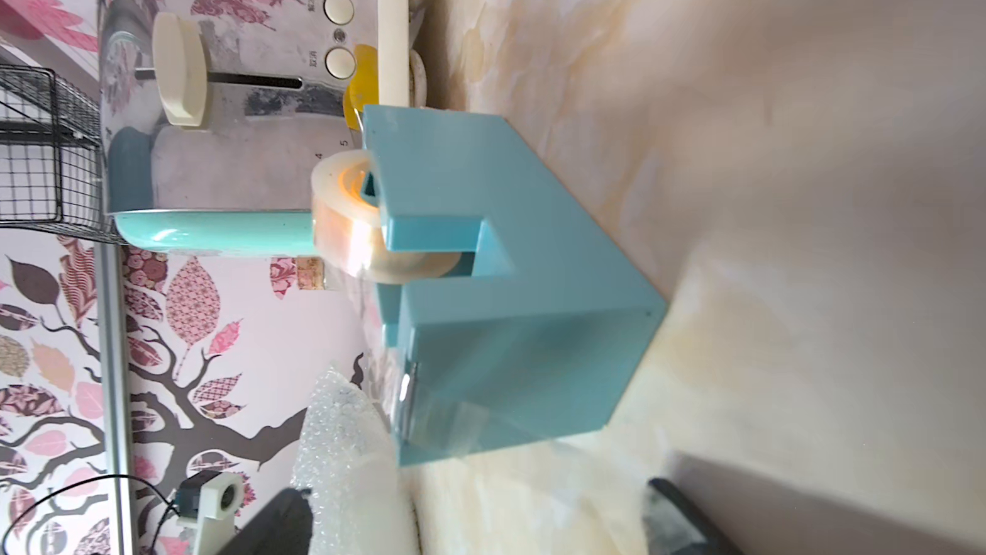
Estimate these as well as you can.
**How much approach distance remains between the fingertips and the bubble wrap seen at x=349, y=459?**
19.6 centimetres.

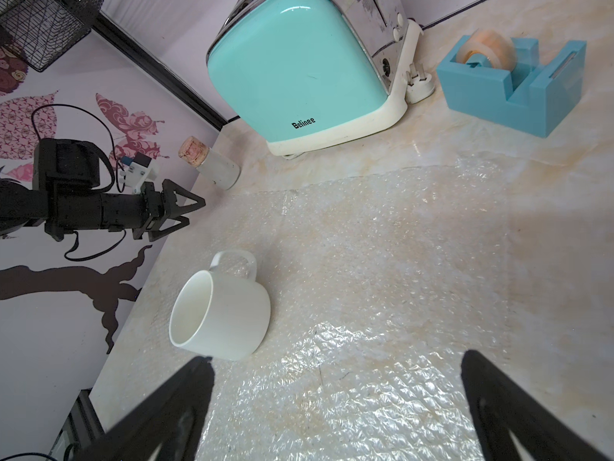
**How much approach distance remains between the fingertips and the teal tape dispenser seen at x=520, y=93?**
19.1 centimetres.

